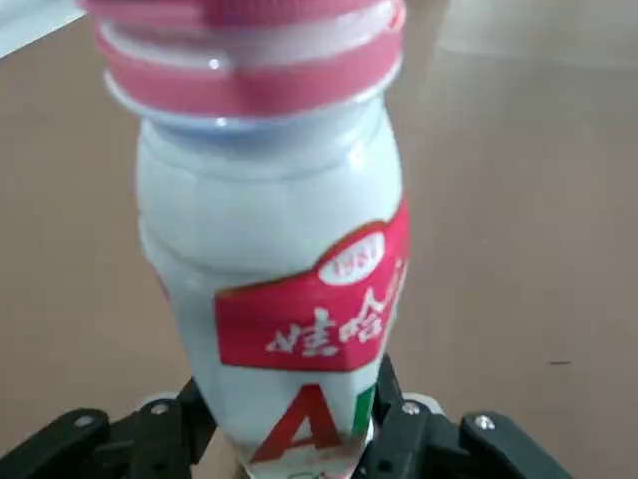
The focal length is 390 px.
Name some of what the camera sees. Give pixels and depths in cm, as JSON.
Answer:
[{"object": "pink cap", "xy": [244, 50], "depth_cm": 4.6}, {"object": "pink-red label", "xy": [319, 319], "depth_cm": 6.6}]

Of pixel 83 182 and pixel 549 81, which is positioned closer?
pixel 83 182

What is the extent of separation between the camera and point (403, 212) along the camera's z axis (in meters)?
0.087

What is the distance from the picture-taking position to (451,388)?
198 mm

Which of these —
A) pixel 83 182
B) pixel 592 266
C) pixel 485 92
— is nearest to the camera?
pixel 592 266

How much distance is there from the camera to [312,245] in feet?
0.193

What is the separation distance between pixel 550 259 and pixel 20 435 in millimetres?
316

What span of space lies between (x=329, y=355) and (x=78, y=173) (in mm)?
334

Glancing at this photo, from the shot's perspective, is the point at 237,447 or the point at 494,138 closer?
the point at 237,447

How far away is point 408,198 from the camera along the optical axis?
0.957ft

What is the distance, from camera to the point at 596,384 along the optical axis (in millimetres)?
196

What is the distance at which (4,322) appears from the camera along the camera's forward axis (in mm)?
233

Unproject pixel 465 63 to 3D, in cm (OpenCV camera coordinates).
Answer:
(16.3, -19.6, 43.2)

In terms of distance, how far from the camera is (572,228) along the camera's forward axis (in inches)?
10.51

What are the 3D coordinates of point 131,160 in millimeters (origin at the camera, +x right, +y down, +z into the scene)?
(-162, -68, 336)

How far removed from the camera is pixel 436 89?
1.300 ft

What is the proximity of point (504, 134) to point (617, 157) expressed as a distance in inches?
3.51

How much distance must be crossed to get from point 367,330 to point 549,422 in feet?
0.553
